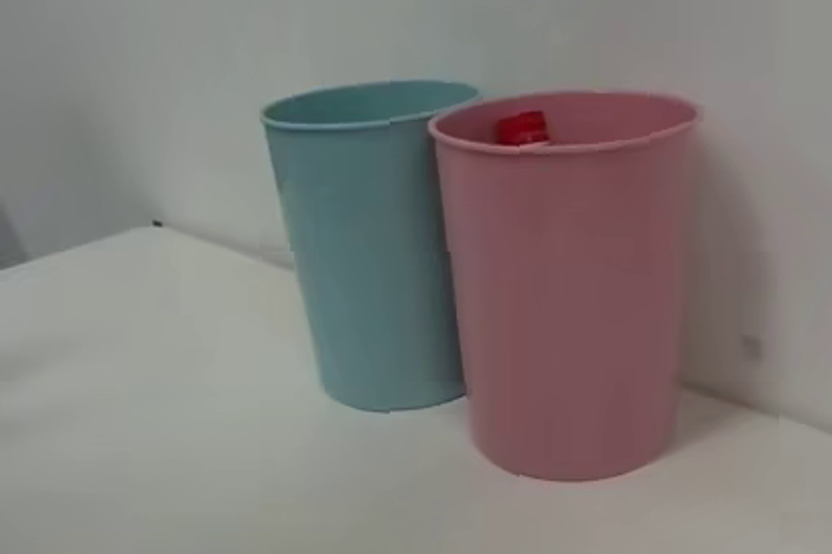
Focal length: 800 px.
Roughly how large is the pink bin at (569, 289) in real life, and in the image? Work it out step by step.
Physical span ≈ 26.5 cm
Edges: (564, 92), (564, 479)
Apparent span = 479 - 92 = 387 px
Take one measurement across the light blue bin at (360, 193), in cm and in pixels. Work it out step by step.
Physical span ≈ 26.3 cm
Edges: (369, 84), (369, 408)
Apparent span = 408 - 84 = 324 px
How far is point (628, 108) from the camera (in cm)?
53.0
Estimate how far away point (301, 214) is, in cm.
56.5
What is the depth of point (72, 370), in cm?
73.8
